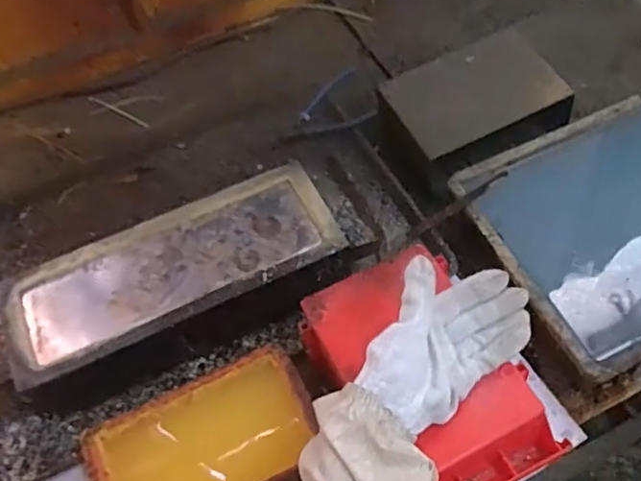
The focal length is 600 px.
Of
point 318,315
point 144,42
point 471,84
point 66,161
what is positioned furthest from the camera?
point 144,42

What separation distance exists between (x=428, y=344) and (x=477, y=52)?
49.4cm

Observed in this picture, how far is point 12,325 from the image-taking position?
627 millimetres

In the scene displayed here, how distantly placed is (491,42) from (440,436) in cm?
56.1

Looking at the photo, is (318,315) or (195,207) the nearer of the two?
(318,315)

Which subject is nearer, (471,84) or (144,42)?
(471,84)

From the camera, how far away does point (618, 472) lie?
1.186 meters

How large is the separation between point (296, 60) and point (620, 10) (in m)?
0.505

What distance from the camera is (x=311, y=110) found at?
2.858 ft

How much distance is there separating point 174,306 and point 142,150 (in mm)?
348

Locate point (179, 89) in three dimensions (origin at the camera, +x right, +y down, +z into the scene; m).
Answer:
(-0.196, -0.210, 0.975)

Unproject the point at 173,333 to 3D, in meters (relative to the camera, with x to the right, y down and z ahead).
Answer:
(-0.142, 0.098, 0.620)

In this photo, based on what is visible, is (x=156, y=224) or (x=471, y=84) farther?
(x=471, y=84)

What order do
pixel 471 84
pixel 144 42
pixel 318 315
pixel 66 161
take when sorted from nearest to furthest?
1. pixel 318 315
2. pixel 471 84
3. pixel 66 161
4. pixel 144 42

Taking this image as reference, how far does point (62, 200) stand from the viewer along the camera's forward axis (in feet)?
2.827

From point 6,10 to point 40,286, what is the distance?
0.475 meters

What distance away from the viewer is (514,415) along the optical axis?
456 mm

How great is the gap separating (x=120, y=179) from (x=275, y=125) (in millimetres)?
219

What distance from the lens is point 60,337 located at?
0.617 meters

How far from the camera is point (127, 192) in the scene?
0.855 m

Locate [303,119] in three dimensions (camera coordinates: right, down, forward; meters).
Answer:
(-0.015, -0.156, 0.865)

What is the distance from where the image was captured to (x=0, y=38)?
974 mm

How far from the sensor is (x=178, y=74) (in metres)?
1.007
